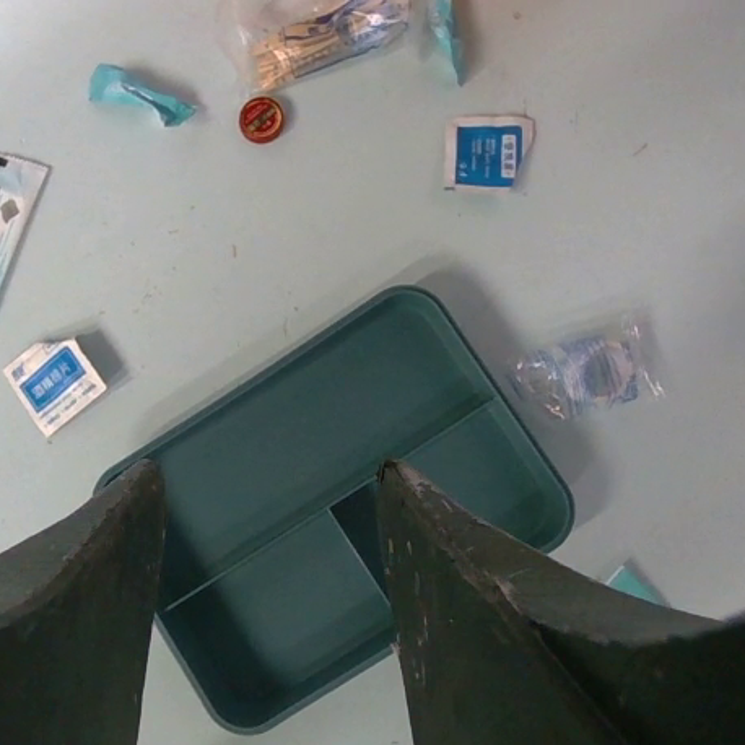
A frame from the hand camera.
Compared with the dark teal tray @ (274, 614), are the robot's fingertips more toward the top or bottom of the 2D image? Top
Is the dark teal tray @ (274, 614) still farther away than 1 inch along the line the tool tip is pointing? Yes
